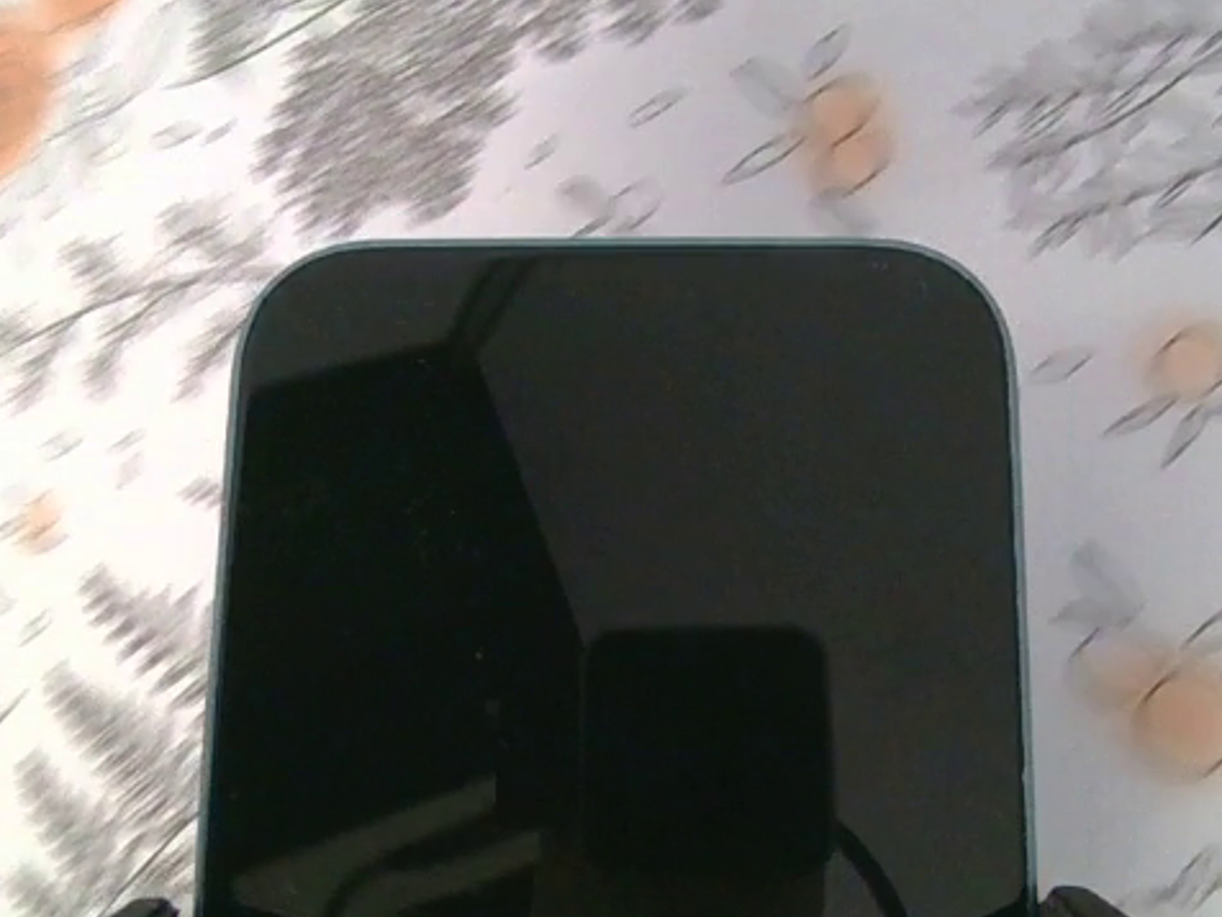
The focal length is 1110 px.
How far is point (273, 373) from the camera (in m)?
0.100
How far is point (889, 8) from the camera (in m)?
0.151
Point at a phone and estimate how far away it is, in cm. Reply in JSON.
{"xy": [614, 887], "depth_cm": 9.3}
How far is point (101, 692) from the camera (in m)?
0.201
